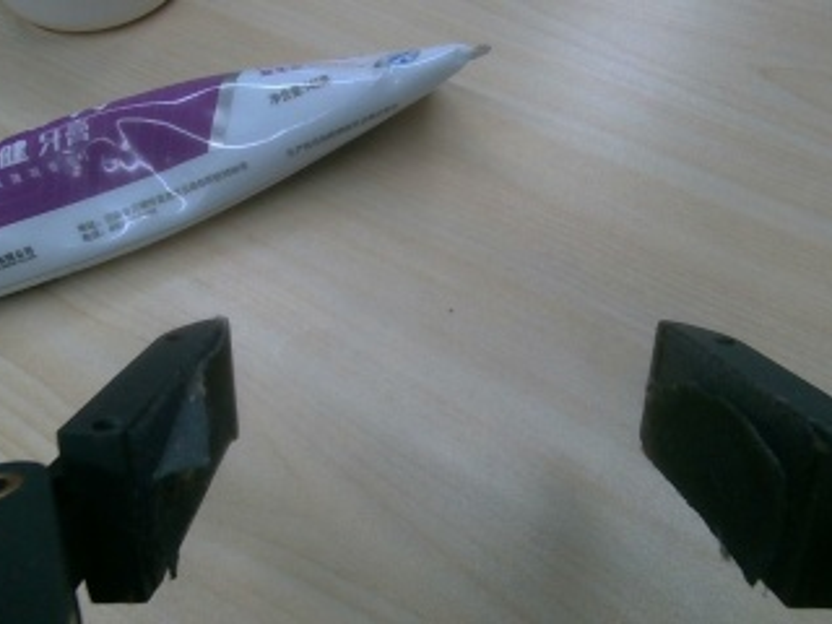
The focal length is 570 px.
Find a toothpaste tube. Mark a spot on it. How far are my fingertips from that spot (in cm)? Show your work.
Where the fingertips would meet: at (431, 344), depth ≈ 11.2 cm
Toothpaste tube: at (89, 185), depth ≈ 14.1 cm
Forward = object depth - fingertip depth = 14.1 - 11.2 = 2.9 cm
Right of the fingertips ≈ -8.3 cm
Down from the fingertips ≈ -3.8 cm
Distance = √(forward² + right² + down²) = √(2.9² + (-8.3)² + (-3.8)²) = 9.6 cm
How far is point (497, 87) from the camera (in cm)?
18.5
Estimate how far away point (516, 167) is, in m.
0.168
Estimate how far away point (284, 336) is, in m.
0.144
